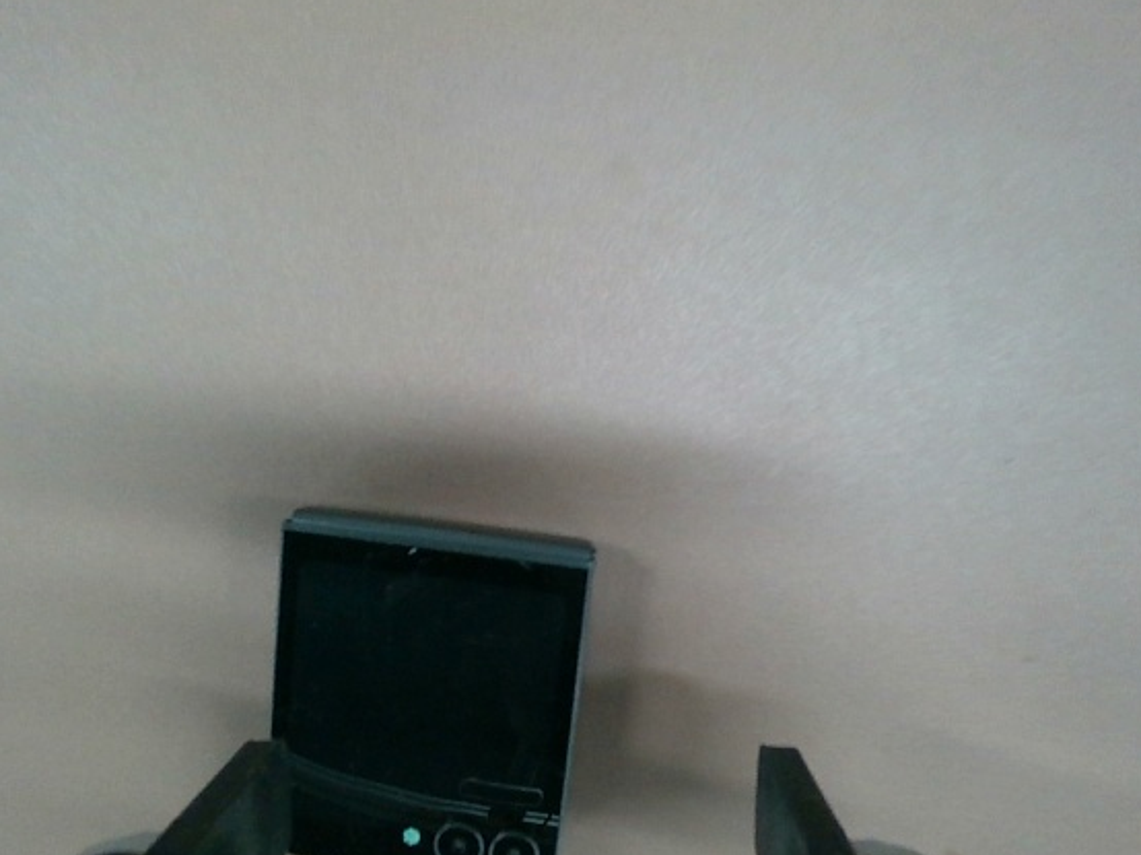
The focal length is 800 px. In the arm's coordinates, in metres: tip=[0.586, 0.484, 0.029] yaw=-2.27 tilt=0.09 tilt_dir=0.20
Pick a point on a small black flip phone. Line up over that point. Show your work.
Small black flip phone: at (425, 658)
Spot straight below the gripper: (538, 734)
Offset right in the image ≈ -0.025 m
Offset up in the image ≈ 0.017 m
Image right, in the arm's axes = (cos(yaw), sin(yaw)) = (cos(-2.27), sin(-2.27)) = (-0.644, -0.765)
Image up, in the arm's axes = (-sin(yaw), cos(yaw)) = (0.765, -0.644)
Move = offset right × image right + offset up × image up = -0.025 × (-0.644, -0.765) + 0.017 × (0.765, -0.644) = (0.029, 0.008) m
Goal = tip + move = (0.586, 0.484) + (0.029, 0.008) = (0.615, 0.492) m
Length of the move = √(0.029² + 0.008²) = 0.030 m
Lined up already (within 0.02 m)? 0.030 ≥ 0.02, so no
